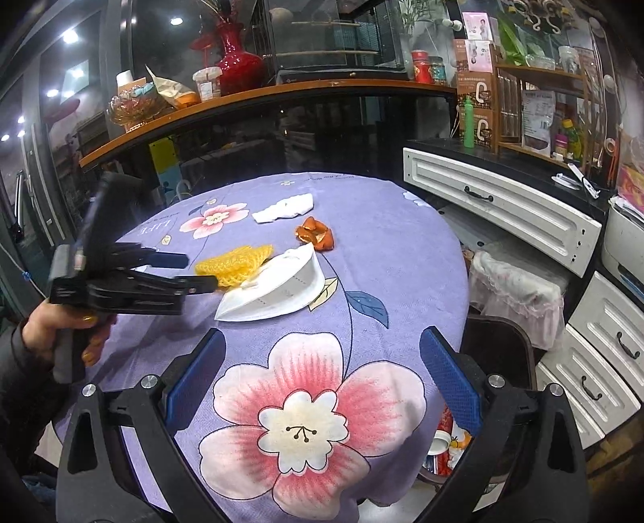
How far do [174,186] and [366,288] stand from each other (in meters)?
1.462

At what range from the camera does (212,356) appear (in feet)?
0.313

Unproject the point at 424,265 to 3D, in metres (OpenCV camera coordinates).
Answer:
(0.116, 0.006, 0.266)

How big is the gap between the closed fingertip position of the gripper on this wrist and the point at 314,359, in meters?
0.073

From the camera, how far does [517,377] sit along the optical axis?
0.977ft

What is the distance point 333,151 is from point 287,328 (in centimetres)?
161.4

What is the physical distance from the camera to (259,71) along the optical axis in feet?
2.550

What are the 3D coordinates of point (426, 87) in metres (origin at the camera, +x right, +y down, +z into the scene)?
(0.435, -0.724, 0.785)

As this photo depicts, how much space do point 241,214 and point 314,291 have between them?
0.984 feet

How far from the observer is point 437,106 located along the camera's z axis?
1.041m

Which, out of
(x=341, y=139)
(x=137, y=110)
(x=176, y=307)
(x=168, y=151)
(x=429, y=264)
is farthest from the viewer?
(x=341, y=139)

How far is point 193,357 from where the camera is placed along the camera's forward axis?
8.3cm

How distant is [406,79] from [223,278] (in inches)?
43.38

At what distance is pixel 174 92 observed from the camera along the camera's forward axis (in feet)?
1.822

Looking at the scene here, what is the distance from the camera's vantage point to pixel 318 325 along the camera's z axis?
218 millimetres

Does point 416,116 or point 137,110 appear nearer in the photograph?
point 137,110

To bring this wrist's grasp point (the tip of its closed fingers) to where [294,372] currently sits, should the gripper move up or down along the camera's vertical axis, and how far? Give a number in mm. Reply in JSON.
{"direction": "down", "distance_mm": 52}

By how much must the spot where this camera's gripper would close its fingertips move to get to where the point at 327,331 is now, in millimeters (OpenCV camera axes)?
(3, 25, 81)

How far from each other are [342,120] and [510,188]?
1.661 metres

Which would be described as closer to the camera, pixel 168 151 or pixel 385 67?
pixel 385 67

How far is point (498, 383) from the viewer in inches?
2.38

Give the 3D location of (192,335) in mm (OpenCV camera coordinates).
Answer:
(-132, 77, 221)

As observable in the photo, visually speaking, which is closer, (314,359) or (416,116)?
(314,359)

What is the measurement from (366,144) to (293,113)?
1231mm

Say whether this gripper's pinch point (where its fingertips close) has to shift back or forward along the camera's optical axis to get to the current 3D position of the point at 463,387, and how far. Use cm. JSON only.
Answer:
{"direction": "back", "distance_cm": 6.2}

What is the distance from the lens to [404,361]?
0.569 feet

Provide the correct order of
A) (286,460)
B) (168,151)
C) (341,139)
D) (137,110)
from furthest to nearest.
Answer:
(341,139), (168,151), (137,110), (286,460)
